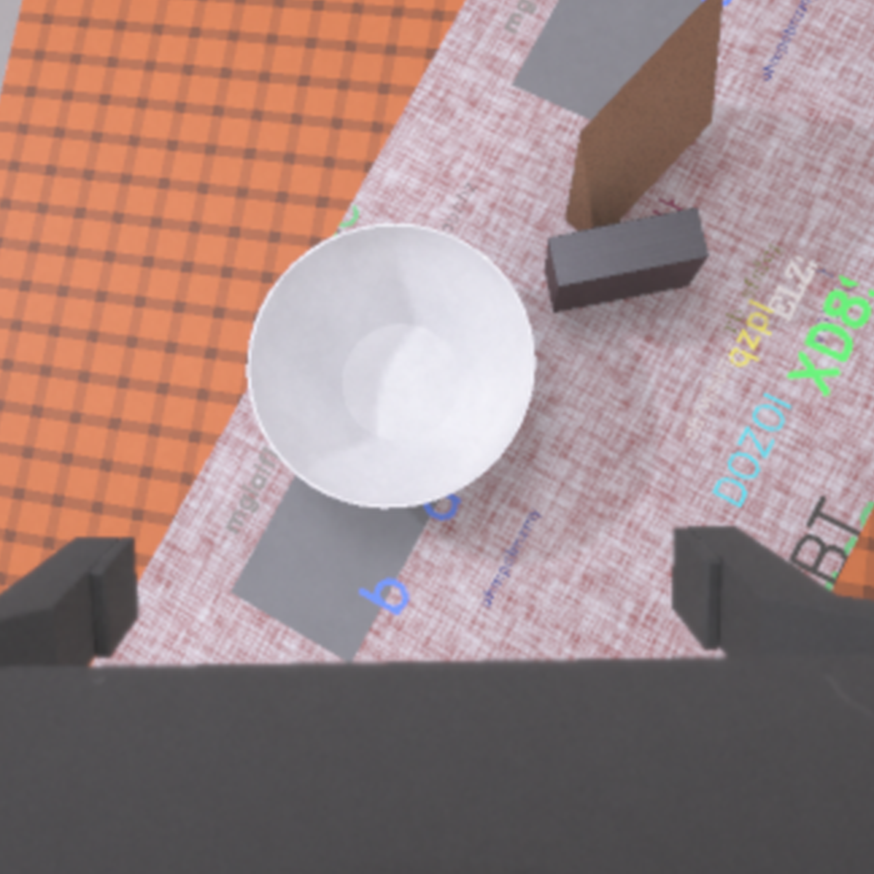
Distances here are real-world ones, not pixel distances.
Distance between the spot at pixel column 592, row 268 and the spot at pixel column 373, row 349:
118 mm
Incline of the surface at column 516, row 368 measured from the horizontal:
61°
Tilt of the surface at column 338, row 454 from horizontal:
53°
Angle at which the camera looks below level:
82°
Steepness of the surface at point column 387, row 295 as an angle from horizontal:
51°
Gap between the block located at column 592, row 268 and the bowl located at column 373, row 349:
18 mm
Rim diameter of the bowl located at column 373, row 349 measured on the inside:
128 mm
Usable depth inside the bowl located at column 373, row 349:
51 mm
